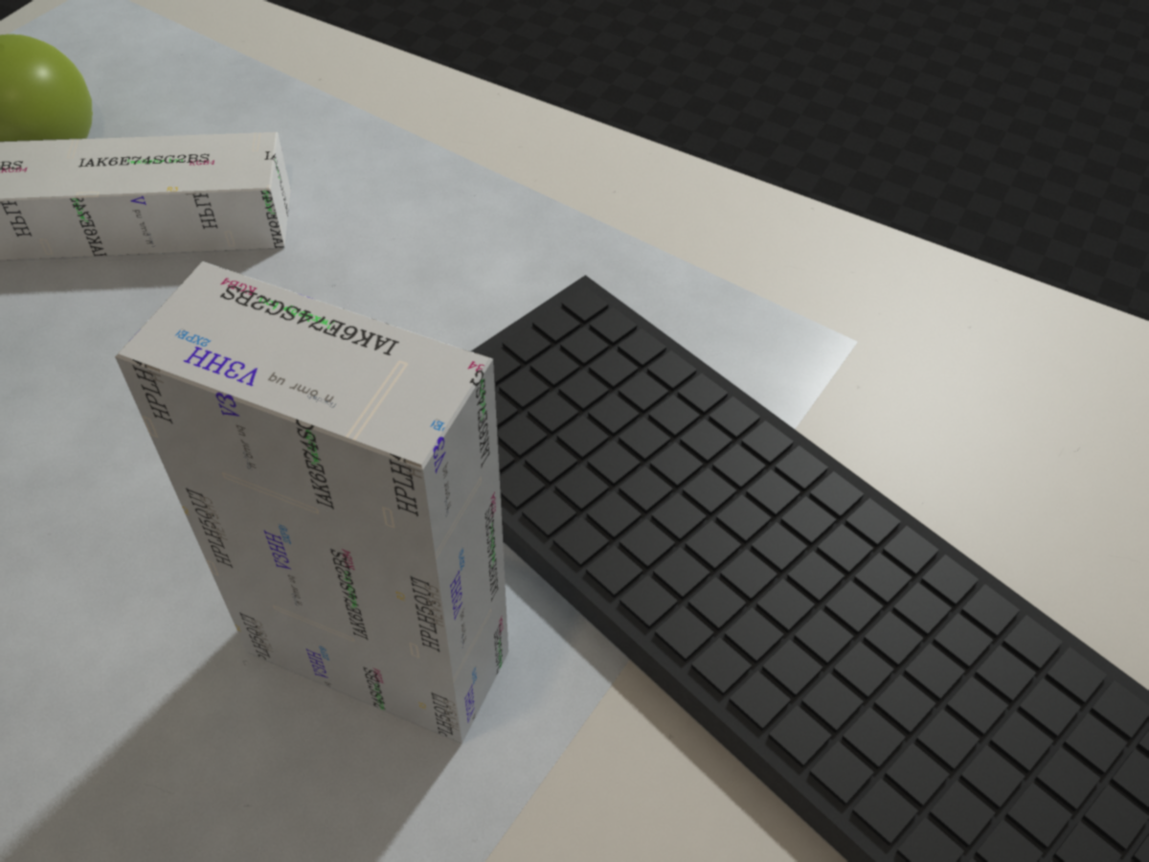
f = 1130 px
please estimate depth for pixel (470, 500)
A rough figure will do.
Looks like 331 mm.

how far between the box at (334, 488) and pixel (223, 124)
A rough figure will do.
It's about 410 mm.

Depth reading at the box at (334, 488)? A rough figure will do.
Maybe 312 mm.

